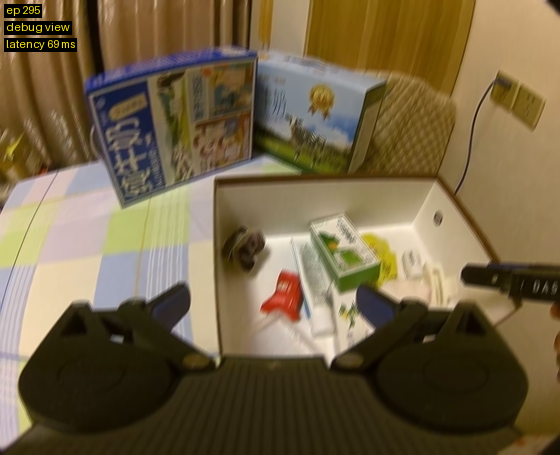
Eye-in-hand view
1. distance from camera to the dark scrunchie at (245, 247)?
Seen from the camera, the dark scrunchie at (245, 247) lies at a depth of 320 millimetres.
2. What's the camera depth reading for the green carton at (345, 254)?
The estimated depth of the green carton at (345, 254) from the camera is 316 millimetres.
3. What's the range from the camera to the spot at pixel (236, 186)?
The depth at the spot at pixel (236, 186) is 315 millimetres.
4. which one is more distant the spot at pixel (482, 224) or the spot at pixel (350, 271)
Between the spot at pixel (482, 224) and the spot at pixel (350, 271), the one lying at greater depth is the spot at pixel (482, 224).
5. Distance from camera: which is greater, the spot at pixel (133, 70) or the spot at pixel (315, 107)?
Comparing how far the spot at pixel (133, 70) and the spot at pixel (315, 107) are from the camera, the farther is the spot at pixel (315, 107).
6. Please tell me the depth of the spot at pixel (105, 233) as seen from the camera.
The spot at pixel (105, 233) lies at roughly 374 millimetres from the camera.
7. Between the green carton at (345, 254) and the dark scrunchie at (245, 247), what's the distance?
From the green carton at (345, 254) to the dark scrunchie at (245, 247) it is 124 millimetres.
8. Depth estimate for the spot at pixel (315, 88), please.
The picture puts the spot at pixel (315, 88) at a depth of 391 millimetres.
